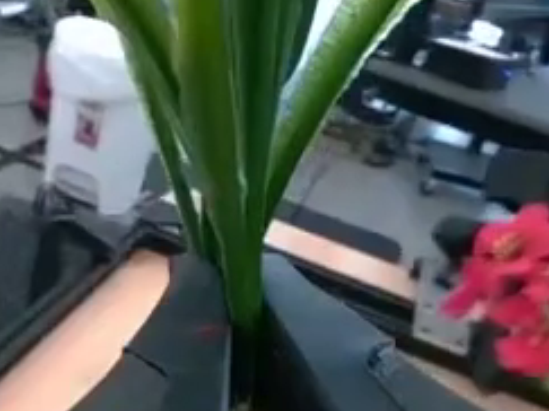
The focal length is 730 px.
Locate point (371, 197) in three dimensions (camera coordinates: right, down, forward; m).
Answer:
(0.438, -0.040, 3.547)

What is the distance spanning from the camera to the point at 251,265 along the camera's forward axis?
0.094 m

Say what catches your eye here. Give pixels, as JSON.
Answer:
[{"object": "stems", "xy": [233, 12]}]

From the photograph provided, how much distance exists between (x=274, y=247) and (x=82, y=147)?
6.247 feet

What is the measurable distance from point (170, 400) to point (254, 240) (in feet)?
0.106

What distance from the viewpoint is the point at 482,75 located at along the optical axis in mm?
1249

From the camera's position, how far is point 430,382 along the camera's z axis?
7.2 centimetres

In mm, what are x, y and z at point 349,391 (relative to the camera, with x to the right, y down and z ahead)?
(6, 17, 69)

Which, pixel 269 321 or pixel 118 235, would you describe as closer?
pixel 269 321

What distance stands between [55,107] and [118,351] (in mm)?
2168

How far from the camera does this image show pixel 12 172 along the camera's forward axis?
9.293 feet

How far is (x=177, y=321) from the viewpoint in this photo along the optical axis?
8.2cm

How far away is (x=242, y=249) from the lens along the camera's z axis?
3.67 inches

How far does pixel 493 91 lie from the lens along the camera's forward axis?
1269 millimetres

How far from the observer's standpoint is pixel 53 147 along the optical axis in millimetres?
2677

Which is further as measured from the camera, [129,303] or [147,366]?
[129,303]

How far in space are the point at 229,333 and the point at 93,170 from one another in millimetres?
2605

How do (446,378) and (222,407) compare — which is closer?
(222,407)
